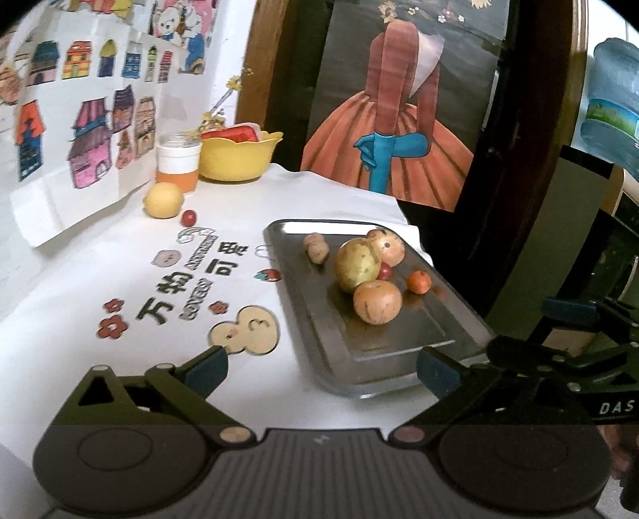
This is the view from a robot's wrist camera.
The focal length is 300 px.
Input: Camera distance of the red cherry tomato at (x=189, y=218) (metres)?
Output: 0.387
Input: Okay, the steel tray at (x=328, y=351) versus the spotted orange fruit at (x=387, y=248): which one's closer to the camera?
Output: steel tray
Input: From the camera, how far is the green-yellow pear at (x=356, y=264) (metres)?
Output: 0.313
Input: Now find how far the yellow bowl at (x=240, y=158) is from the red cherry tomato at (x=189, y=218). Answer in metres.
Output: 0.204
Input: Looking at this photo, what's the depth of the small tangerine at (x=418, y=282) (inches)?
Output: 13.5
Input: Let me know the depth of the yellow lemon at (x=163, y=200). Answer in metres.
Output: 0.376
